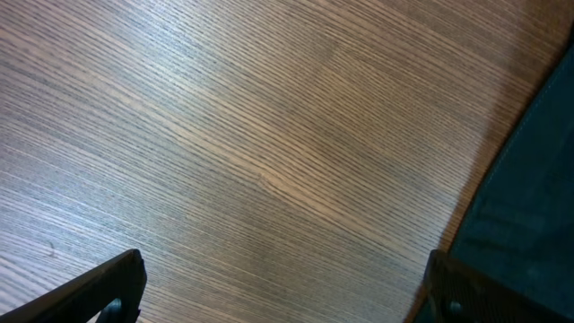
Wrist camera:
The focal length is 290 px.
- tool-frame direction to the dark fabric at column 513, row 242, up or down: down
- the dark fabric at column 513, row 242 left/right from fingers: 16.1 cm right
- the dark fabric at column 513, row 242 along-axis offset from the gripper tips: 8.8 cm
